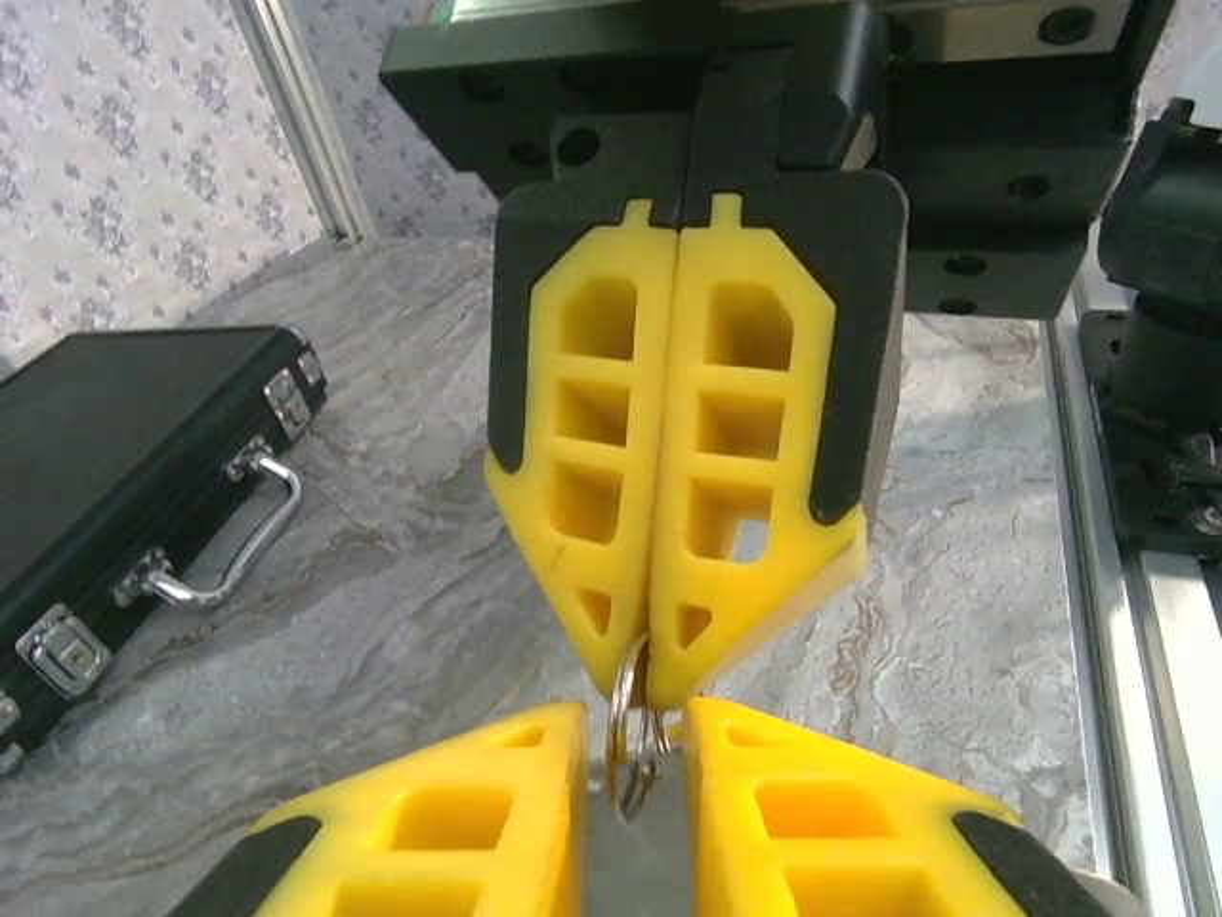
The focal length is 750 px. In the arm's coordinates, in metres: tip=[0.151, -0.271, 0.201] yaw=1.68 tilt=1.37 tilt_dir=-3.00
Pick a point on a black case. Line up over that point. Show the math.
Black case: at (125, 425)
Where the gripper would land: below the picture
Gap right in the picture: about -0.312 m
Gap up in the picture: about 0.297 m
Picture right, in the arm's axes = (cos(yaw), sin(yaw)) = (cos(1.68), sin(1.68)) = (-0.109, 0.994)
Picture up, in the arm's axes = (-sin(yaw), cos(yaw)) = (-0.994, -0.109)
Move = gap right * picture right + gap up * picture up = -0.312 * (-0.109, 0.994) + 0.297 * (-0.994, -0.109) = (-0.261, -0.343) m
New position = tip + move = (0.151, -0.271) + (-0.261, -0.343) = (-0.110, -0.614) m
Distance to move = sqrt((-0.261)^2 + (-0.343)^2) = 0.431 m
Lined up before moving (within 0.02 m)? 0.431 >= 0.02, so no
